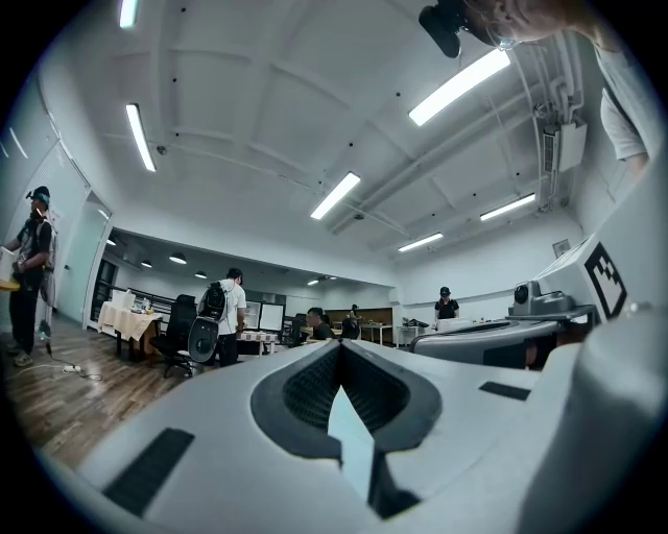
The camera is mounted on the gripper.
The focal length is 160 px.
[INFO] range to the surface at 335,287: 6.3 m
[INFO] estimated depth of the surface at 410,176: 2.6 m
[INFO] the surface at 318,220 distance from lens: 4.4 m
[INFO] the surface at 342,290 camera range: 6.2 m
